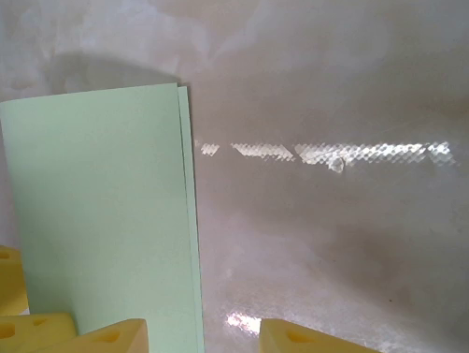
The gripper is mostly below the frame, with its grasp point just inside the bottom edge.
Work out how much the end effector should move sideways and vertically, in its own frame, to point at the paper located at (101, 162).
left 39 millimetres; up 22 millimetres
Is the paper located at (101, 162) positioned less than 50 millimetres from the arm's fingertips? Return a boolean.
false
